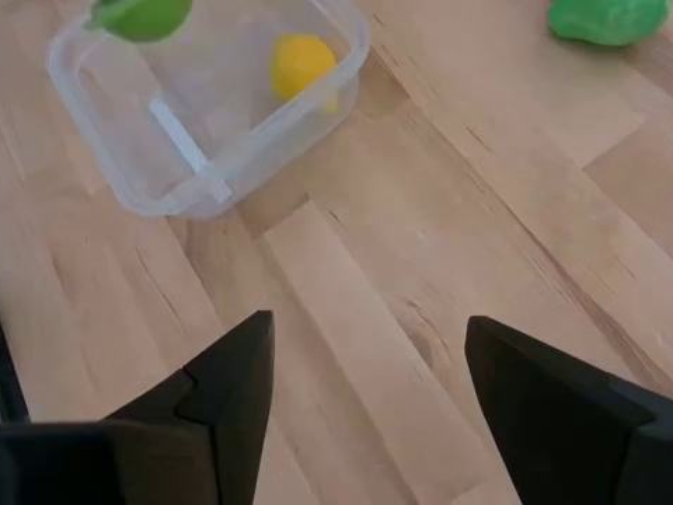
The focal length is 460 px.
Relative to the camera, the surface at column 637, row 90 sits at a depth of 28 cm.
Relative to the camera, the surface at column 110, row 312 sits at a depth of 31 cm.
Along the camera's viewing axis, the surface at column 383, row 319 is 27 cm out.
In the depth comparison of the surface at column 377, row 183 and the surface at column 0, row 223, the closer one is the surface at column 377, row 183.
In this photo, of the surface at column 16, row 216 and the surface at column 219, row 271, the more distant one is the surface at column 16, row 216.
In the real scene, the surface at column 0, row 223 and the surface at column 377, row 183 are separated by 30 cm, point to point.
As the crow flies, the surface at column 637, row 90 to the surface at column 110, row 312 is 37 cm.
